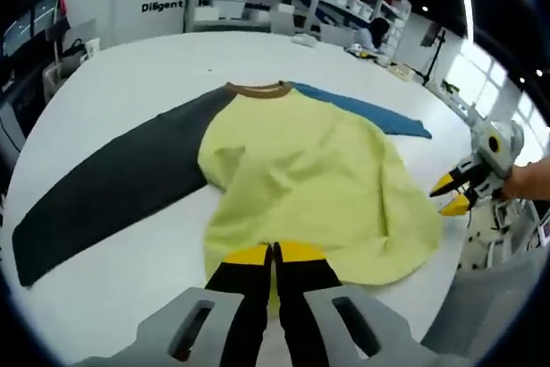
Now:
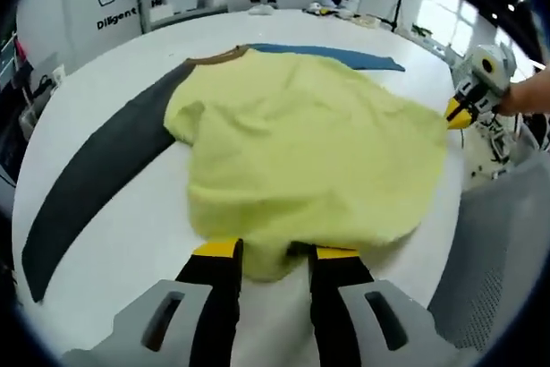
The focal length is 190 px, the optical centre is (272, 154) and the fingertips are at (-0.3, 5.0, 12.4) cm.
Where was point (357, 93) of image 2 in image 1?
[382, 165]
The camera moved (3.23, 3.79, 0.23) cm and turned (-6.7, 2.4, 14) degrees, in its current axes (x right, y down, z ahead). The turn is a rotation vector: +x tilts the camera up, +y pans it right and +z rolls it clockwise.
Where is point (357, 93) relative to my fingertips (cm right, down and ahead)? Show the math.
Match in image 1: (382, 165)
Lens distortion: too large to triangulate
Estimated depth ≈ 24.6 cm
Right of the camera ≈ 12.3 cm
Down from the camera ≈ -8.9 cm
From the fingertips = (right, down, depth) - fingertips = (12.3, -8.9, 24.6) - (-0.3, 5.0, 12.4) = (12.6, -13.9, 12.2) cm
Between the fingers? no
